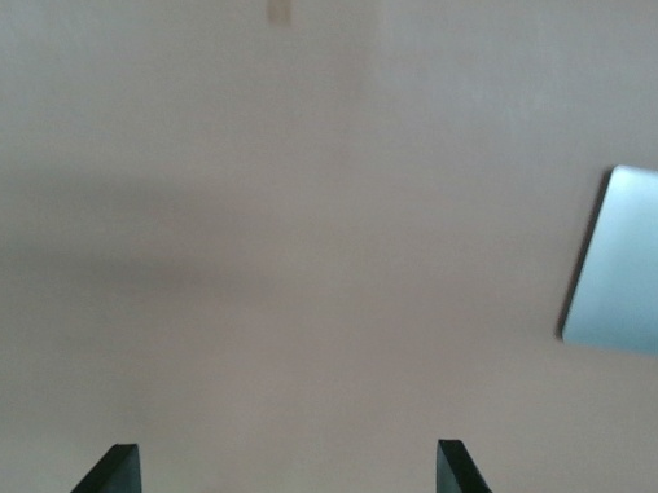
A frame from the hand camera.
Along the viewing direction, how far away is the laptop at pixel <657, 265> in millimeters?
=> 581
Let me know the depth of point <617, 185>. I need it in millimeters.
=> 556
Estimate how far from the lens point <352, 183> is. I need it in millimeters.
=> 554
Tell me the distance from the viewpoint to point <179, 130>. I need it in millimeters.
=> 537
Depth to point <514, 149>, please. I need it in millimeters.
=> 548
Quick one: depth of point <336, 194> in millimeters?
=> 557
